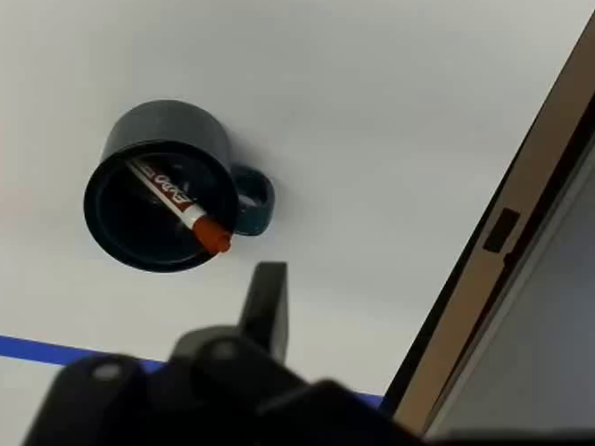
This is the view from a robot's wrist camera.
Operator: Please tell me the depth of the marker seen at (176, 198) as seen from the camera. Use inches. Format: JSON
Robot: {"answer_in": 18.3}
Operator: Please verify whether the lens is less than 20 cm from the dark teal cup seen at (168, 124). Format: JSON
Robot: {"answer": false}
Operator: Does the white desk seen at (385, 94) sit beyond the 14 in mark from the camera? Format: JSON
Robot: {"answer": true}
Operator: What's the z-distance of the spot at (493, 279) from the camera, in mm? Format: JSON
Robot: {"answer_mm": 1689}
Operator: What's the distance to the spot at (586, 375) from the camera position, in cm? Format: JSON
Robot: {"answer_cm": 132.0}
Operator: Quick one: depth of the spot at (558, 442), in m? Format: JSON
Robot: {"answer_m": 0.094}
